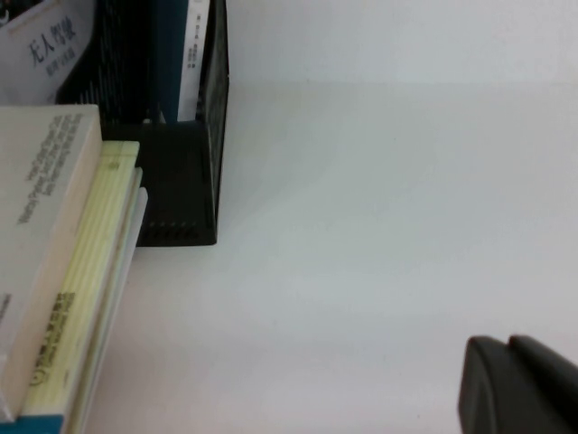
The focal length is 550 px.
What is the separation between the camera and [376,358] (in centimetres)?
30.4

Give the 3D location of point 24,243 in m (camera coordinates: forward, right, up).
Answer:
(0.211, -0.100, -0.006)

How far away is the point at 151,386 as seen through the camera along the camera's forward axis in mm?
287

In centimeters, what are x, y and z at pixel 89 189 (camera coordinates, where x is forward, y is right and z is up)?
(27.6, -9.9, 2.0)

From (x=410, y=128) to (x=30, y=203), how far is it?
13.91 inches

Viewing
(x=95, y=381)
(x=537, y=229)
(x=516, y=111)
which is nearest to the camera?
(x=95, y=381)

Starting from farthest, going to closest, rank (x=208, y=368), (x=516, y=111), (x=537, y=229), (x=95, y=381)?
(x=516, y=111)
(x=537, y=229)
(x=208, y=368)
(x=95, y=381)

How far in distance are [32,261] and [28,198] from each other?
40 millimetres

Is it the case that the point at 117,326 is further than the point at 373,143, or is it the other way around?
the point at 373,143

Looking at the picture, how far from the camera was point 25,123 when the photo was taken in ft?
0.91

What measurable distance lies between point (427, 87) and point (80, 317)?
449 mm

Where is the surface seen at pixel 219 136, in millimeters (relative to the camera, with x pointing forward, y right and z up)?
(421, -53, 70)

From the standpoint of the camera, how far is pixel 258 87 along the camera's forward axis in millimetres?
548

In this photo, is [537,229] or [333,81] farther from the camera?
[333,81]

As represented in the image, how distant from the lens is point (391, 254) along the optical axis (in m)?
0.37

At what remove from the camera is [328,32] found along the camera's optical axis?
537 millimetres

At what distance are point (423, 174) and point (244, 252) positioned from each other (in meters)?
0.17

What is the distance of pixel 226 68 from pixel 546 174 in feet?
0.97

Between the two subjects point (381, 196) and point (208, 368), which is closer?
point (208, 368)

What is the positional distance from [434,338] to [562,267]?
114mm

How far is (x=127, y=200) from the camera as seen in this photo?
28.5 centimetres

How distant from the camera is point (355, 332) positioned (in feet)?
1.04

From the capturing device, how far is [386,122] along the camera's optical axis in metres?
0.50
